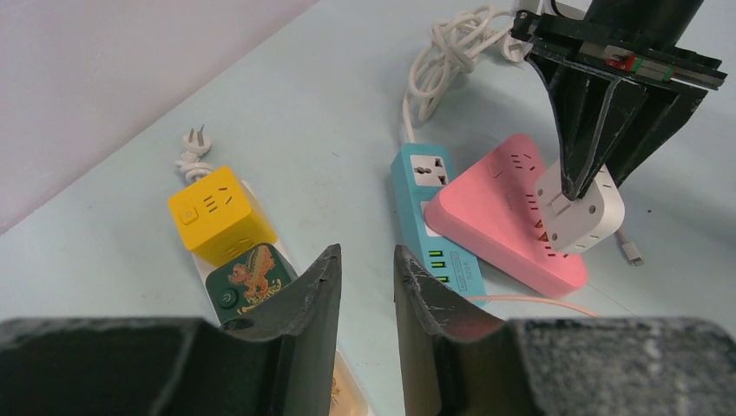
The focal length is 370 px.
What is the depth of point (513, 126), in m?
0.402
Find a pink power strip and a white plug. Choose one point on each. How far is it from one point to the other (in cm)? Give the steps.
Pink power strip: pixel (482, 211), depth ≈ 30.2 cm
White plug: pixel (583, 220), depth ≈ 24.2 cm
Difference across the image ≈ 4.9 cm
Depth difference = 30.2 - 24.2 = 6.0 cm
Total distance = √(difference across the image² + depth difference²) = √(4.9² + 6.0²) = 7.7 cm
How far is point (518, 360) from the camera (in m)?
0.033
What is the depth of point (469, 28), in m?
0.435
